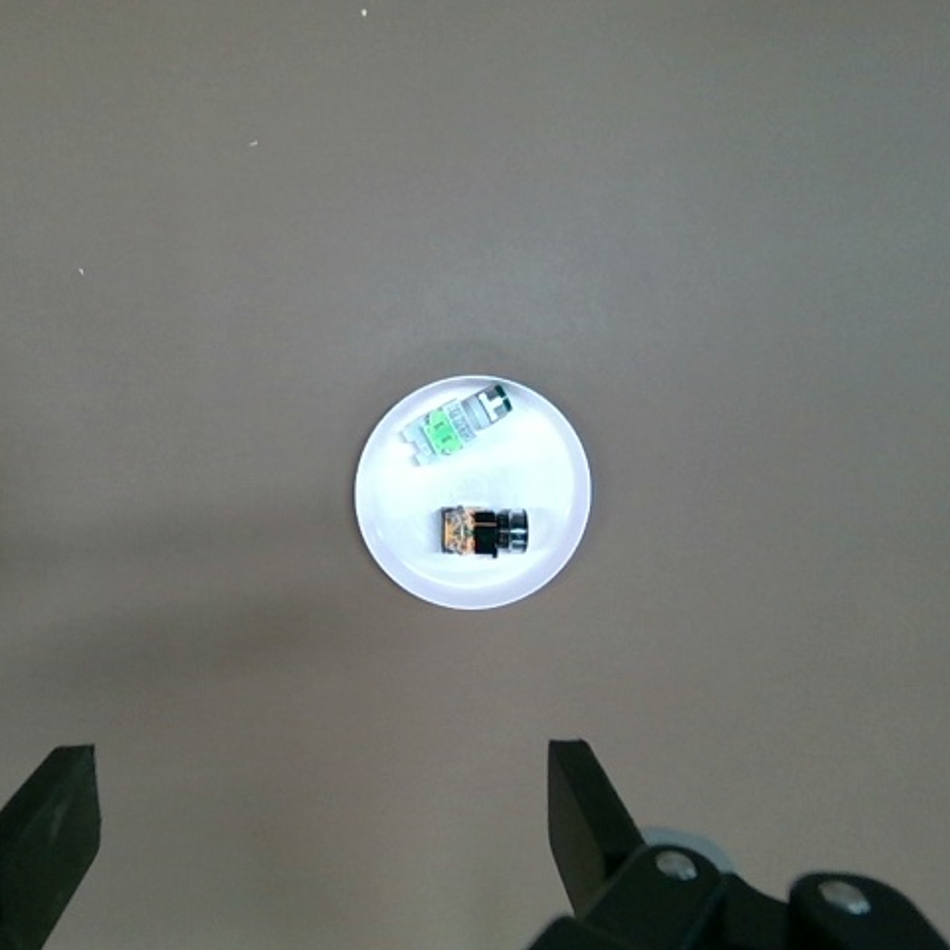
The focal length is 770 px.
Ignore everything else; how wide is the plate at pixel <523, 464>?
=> 18.4 centimetres.
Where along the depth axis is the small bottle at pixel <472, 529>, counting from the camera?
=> 59.1 centimetres.
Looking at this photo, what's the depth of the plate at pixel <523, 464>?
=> 61.2 centimetres.
